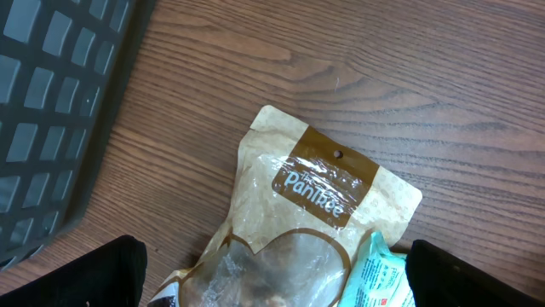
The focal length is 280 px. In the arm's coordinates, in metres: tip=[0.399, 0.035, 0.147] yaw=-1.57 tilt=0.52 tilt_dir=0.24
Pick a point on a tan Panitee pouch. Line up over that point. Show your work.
Tan Panitee pouch: pixel (317, 196)
Where the gripper would land: (293, 203)
Error right in the image: about 0.019 m
Error up in the image: about 0.005 m
Image right, in the arm's axes = (cos(yaw), sin(yaw)) = (cos(-1.57), sin(-1.57)) = (0.001, -1.000)
Image up, in the arm's axes = (-sin(yaw), cos(yaw)) = (1.000, 0.001)
Move = error right * image right + error up * image up = 0.019 * (0.001, -1.000) + 0.005 * (1.000, 0.001) = (0.005, -0.019) m
New position = tip + move = (0.399, 0.035) + (0.005, -0.019) = (0.404, 0.016) m
Length of the move = sqrt(0.005^2 + (-0.019)^2) = 0.01965 m
Already lined up (within 0.02 m)? 0.01965 < 0.02, so yes
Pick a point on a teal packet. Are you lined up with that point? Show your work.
Teal packet: pixel (377, 286)
Where the gripper would land: (293, 203)
Error right in the image: about 0.064 m
Error up in the image: about -0.060 m
Image right, in the arm's axes = (cos(yaw), sin(yaw)) = (cos(-1.57), sin(-1.57)) = (0.001, -1.000)
Image up, in the arm's axes = (-sin(yaw), cos(yaw)) = (1.000, 0.001)
Move = error right * image right + error up * image up = 0.064 * (0.001, -1.000) + (-0.060) * (1.000, 0.001) = (-0.060, -0.064) m
New position = tip + move = (0.399, 0.035) + (-0.060, -0.064) = (0.339, -0.029) m
Length of the move = sqrt((-0.060)^2 + (-0.064)^2) = 0.088 m
Lined up (within 0.02 m)? 0.088 >= 0.02, so no
